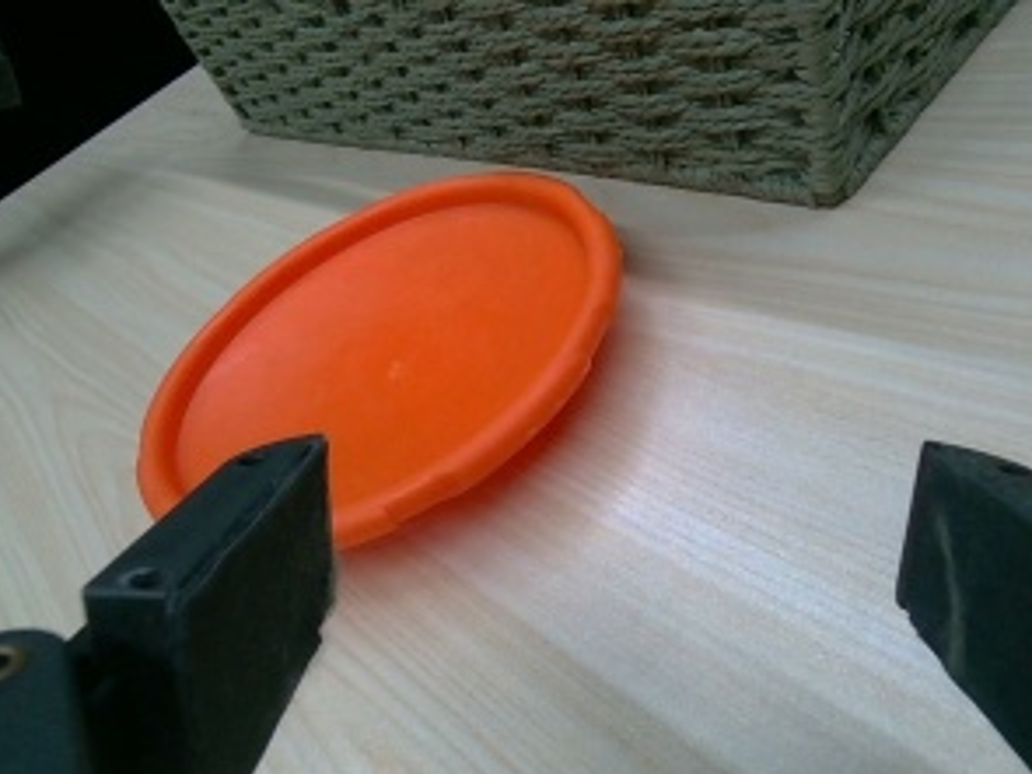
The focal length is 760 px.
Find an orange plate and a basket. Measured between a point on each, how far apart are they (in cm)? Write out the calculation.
Orange plate: pixel (404, 341), depth ≈ 23.9 cm
Basket: pixel (746, 96), depth ≈ 20.5 cm
Difference across the image ≈ 11.7 cm
Depth difference = 23.9 − 20.5 = 3.4 cm
Total distance = √(difference across the image² + depth difference²) = √(11.7² + 3.4²) = 12.2 cm
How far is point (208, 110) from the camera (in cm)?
52.6
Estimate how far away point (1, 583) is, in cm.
24.0
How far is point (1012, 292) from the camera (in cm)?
16.9
